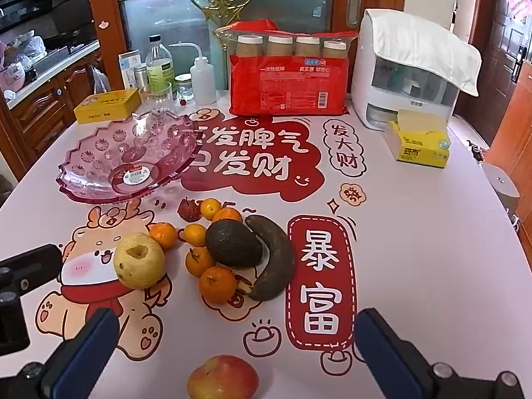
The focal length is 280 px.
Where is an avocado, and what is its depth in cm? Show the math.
Location: (231, 244)
Edges: (205, 243), (261, 243)
Apparent span = 261 − 205 = 56 px
Real span ≈ 7.0 cm
Depth = focal length × real span / apparent span = 280 × 7.0 / 56 = 35.0 cm
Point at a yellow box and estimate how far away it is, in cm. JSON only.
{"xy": [119, 103], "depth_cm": 64.3}
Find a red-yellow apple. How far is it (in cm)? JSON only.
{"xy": [221, 387], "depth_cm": 22.5}
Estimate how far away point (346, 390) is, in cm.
26.1
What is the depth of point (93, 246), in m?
0.405
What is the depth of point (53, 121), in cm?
134.5
